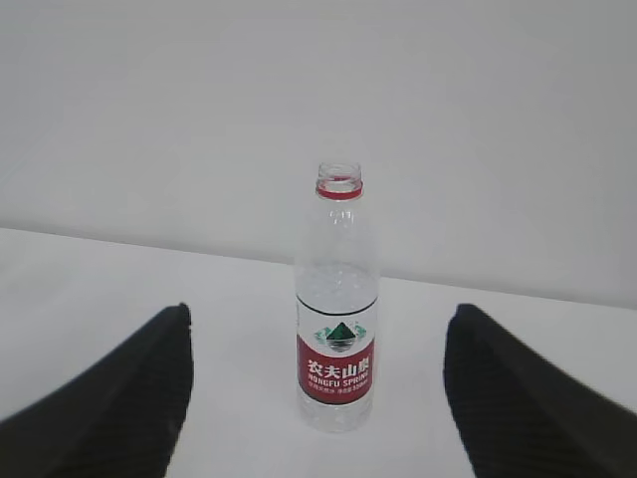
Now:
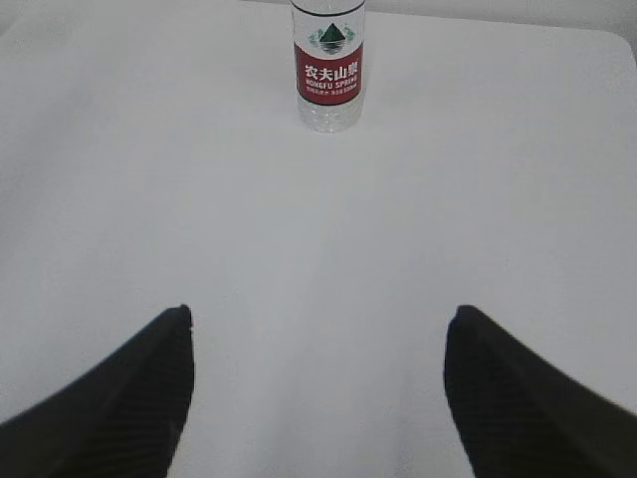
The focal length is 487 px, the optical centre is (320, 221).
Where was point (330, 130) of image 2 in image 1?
[335, 431]
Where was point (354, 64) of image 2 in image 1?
[365, 359]
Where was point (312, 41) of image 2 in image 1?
[317, 337]
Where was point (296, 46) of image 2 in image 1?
[299, 338]
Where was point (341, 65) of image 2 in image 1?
[351, 362]
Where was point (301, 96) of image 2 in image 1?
[302, 390]
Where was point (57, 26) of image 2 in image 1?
[48, 285]
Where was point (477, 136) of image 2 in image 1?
hidden
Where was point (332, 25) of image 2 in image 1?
[342, 324]
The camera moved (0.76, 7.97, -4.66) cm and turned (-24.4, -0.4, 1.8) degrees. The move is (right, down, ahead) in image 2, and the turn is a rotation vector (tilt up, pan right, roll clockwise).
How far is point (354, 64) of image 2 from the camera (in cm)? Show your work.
In image 1: (365, 359)
Lens distortion: small
Corrected for the turn = (365, 359) rotated by (24.4, 0.4, -1.8) degrees = (368, 146)
Shift in y = 146 − 64 = 82 px
Pixels from centre = 146 − 221 = -75 px
Depth = (focal length × move down − pixels from centre × move ahead) / shift = (487 × 7.97 − (-75) × (-4.66)) / 82 = (3881.39 − 349.5) / 82 = 3531.89 / 82 = 43.1 cm
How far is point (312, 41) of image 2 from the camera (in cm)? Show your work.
In image 1: (317, 337)
Lens distortion: small
Corrected for the turn = (317, 337) rotated by (24.4, 0.4, -1.8) degrees = (321, 126)
Shift in y = 126 − 41 = 85 px
Pixels from centre = 126 − 221 = -95 px
Depth = (focal length × move down − pixels from centre × move ahead) / shift = (487 × 7.97 − (-95) × (-4.66)) / 85 = (3881.39 − 442.7) / 85 = 3438.69 / 85 = 40.5 cm
